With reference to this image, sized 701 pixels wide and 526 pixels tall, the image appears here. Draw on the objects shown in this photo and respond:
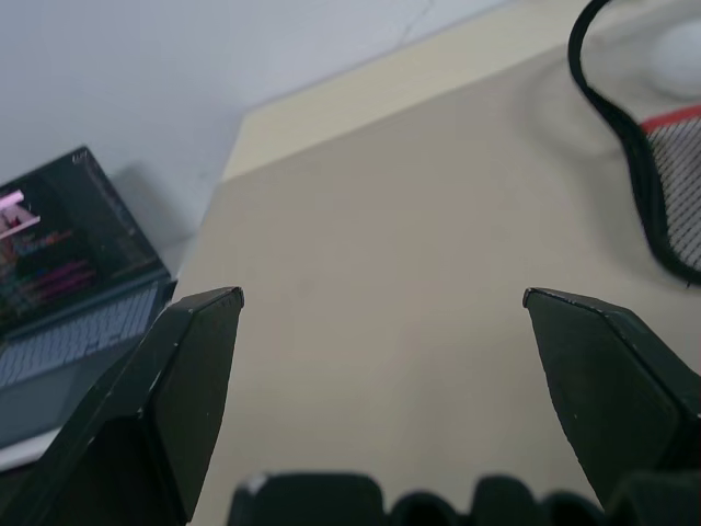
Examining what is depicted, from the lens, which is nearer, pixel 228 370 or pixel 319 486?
pixel 319 486

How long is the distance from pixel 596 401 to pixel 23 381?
774 mm

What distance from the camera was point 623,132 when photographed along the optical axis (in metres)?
0.240

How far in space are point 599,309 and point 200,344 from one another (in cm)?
7.1

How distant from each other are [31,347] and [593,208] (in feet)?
2.644

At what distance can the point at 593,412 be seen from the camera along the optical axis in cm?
7.6

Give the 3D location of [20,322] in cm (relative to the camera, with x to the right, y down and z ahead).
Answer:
(-57.4, 10.1, 74.3)

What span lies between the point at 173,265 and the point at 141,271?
4.8 centimetres

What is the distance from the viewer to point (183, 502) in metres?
0.066

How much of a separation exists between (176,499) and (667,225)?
0.236 meters

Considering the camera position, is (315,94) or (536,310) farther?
(315,94)

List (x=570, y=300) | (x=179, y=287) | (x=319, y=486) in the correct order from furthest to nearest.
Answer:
(x=179, y=287) → (x=570, y=300) → (x=319, y=486)

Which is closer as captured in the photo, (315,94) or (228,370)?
(228,370)

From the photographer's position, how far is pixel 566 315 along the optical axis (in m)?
0.086

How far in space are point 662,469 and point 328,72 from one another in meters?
0.629

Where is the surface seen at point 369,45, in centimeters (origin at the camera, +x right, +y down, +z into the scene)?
(2.6, -29.9, 58.5)

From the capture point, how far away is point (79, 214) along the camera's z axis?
0.650 metres

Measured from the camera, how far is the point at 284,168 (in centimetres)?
46.3

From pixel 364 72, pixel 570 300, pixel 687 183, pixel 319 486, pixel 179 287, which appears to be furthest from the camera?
pixel 364 72

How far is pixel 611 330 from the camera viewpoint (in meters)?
0.072

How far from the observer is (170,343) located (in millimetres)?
67

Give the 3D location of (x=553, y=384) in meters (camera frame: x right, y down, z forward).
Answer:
(0.043, 0.025, 0.091)

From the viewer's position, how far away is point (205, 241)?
1.387 ft
